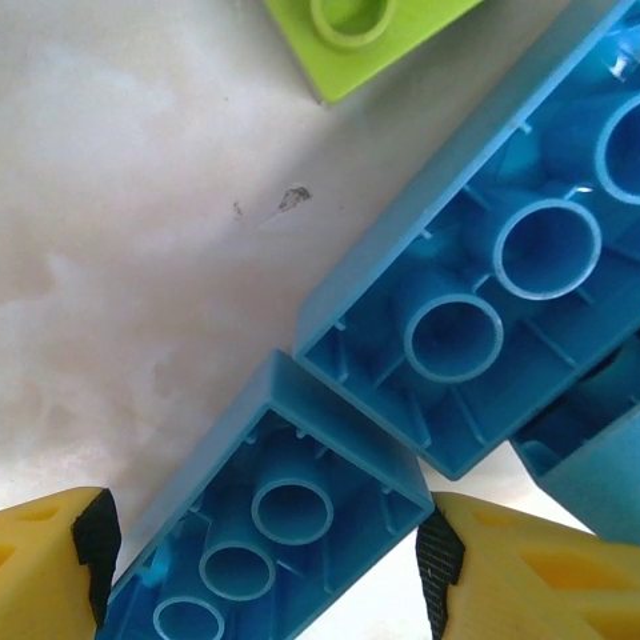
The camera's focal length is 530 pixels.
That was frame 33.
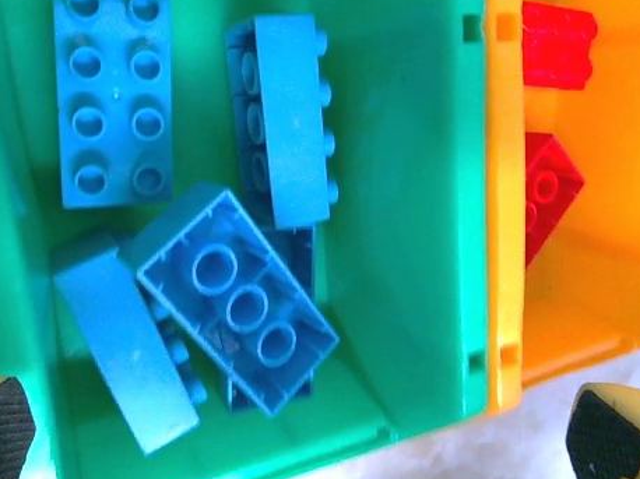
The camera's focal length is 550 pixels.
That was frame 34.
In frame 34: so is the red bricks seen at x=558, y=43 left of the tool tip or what No
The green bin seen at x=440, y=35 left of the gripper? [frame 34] No
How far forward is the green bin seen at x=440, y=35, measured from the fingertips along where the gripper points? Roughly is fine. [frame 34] 7 cm
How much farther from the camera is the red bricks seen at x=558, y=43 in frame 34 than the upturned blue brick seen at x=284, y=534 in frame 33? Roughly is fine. 13 cm
